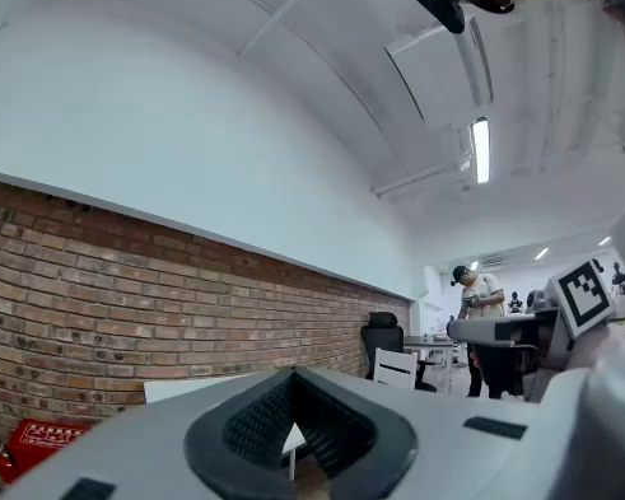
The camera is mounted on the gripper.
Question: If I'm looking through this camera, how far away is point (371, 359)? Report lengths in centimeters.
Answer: 164 centimeters

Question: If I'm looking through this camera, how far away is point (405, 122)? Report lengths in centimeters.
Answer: 210 centimeters

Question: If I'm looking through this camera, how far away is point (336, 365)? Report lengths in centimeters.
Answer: 142 centimeters

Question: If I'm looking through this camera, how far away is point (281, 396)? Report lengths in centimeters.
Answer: 8 centimeters

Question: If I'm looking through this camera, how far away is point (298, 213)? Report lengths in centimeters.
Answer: 127 centimeters

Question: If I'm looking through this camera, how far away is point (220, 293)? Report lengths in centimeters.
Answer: 88 centimeters

